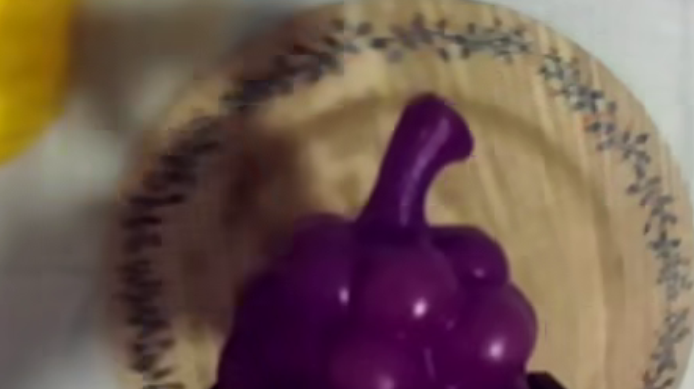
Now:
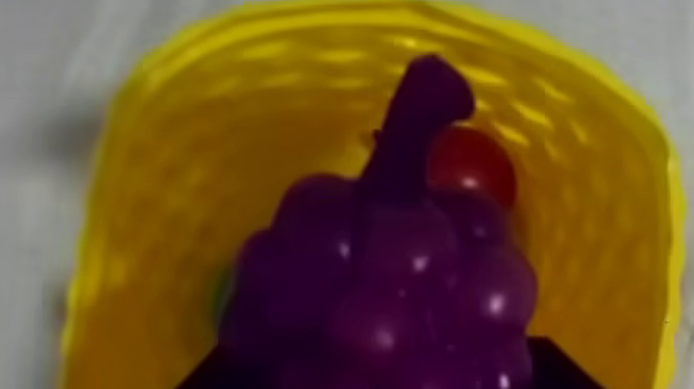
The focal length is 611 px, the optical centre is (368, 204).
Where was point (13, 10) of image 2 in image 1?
out of view
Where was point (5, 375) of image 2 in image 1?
out of view
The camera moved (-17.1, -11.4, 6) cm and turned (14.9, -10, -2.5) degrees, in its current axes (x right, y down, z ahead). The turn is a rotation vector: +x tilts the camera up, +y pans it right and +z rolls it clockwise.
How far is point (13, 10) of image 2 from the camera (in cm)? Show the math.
Same point in image 1: out of view, so can't triangulate
Depth: about 33.5 cm
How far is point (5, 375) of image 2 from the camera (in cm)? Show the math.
Same point in image 1: out of view, so can't triangulate
Depth: about 29.5 cm
